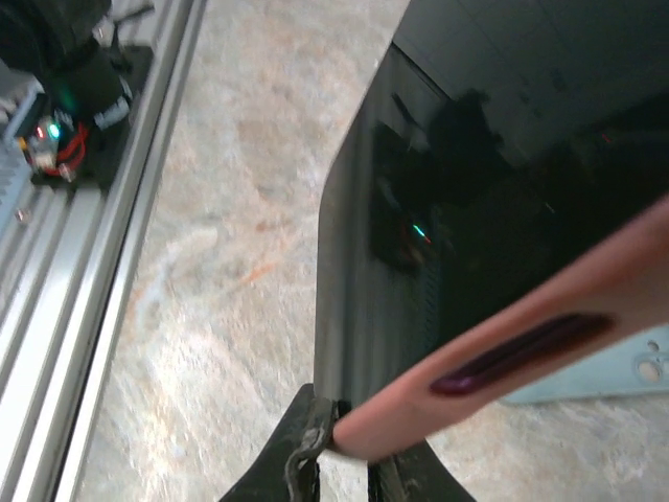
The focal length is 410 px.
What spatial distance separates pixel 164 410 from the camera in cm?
27.0

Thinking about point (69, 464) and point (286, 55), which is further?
point (286, 55)

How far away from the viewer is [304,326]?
0.30 metres

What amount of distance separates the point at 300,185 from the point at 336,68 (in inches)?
6.52

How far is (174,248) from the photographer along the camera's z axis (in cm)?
33.2

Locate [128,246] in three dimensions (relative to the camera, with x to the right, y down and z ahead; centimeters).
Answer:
(-17.2, -0.4, 33.3)

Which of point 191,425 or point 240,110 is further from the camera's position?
point 240,110

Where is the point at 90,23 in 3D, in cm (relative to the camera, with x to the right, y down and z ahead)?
(-19.9, -18.3, 32.5)

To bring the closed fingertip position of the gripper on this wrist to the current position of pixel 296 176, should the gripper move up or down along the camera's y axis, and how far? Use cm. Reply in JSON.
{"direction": "up", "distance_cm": 10.3}

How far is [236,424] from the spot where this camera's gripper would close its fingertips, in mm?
201

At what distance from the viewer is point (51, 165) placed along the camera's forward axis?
0.35 m

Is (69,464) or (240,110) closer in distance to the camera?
(69,464)

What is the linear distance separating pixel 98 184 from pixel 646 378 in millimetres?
459

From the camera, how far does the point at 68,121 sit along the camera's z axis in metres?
0.37

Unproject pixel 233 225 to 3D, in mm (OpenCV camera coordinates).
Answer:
(-88, -22, 343)

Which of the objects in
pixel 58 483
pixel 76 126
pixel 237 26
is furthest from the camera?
pixel 237 26

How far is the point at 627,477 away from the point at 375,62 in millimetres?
425

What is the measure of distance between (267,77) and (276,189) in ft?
0.50

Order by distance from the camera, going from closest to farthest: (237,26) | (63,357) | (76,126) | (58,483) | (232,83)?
(58,483), (63,357), (76,126), (232,83), (237,26)

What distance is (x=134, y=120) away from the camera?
0.40m

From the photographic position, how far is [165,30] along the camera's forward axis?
47.8 cm

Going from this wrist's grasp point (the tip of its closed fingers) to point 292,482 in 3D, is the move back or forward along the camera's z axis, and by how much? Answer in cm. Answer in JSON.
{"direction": "back", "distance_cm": 4.0}

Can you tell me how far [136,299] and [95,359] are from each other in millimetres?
49

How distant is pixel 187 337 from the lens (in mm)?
295

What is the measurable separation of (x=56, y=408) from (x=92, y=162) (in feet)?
0.69

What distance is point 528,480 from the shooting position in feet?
0.82

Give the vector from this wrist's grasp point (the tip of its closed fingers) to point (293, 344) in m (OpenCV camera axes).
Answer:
(-0.034, 0.032, 0.198)
